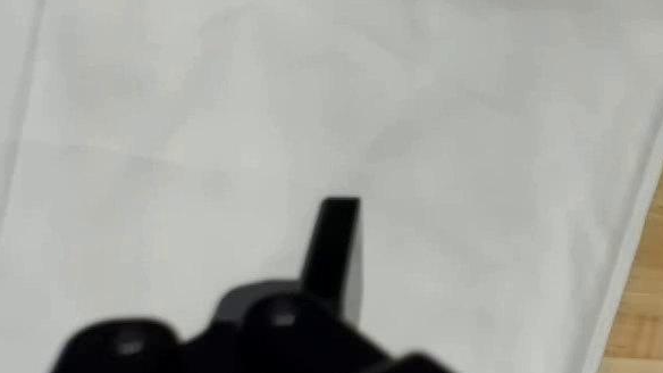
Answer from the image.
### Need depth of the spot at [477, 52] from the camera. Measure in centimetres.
38.7 centimetres.

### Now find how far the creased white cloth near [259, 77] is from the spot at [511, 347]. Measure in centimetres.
It comes to 18.4 centimetres.

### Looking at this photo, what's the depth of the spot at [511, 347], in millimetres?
Maybe 419 millimetres.

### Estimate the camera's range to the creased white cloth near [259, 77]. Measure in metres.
0.380 metres or so.

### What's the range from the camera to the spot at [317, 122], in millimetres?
Around 388 millimetres.

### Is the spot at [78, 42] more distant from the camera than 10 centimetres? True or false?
true

